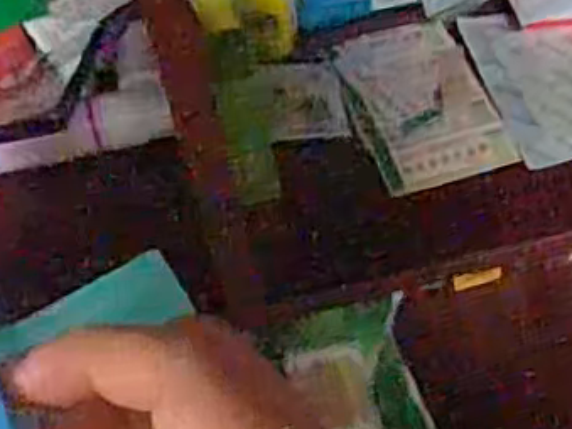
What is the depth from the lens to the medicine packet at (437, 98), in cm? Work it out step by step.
Opposite edges: (378, 30), (458, 181)
Physical size parallel to the image plane ~ 10.8 cm
Size in the image = sqrt((458 - 378)**2 + (181 - 30)**2) = 171 px
Focal length ~ 980 px
Distance from the camera = focal length * physical size / size in the image = 980 * 10.8 / 171 = 61.9 cm
